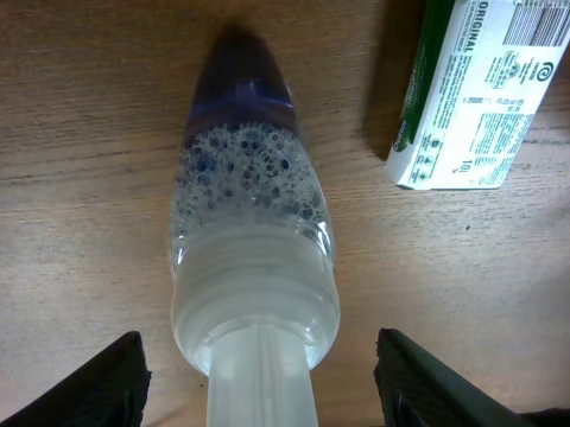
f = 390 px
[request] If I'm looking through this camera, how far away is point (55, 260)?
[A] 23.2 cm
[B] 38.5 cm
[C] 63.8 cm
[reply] A
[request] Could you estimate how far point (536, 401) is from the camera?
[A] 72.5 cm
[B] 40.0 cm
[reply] B
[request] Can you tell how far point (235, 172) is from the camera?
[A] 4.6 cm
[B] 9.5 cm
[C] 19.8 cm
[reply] B
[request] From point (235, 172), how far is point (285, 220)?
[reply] 1.7 cm
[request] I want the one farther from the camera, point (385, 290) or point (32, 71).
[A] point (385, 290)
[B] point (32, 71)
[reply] A
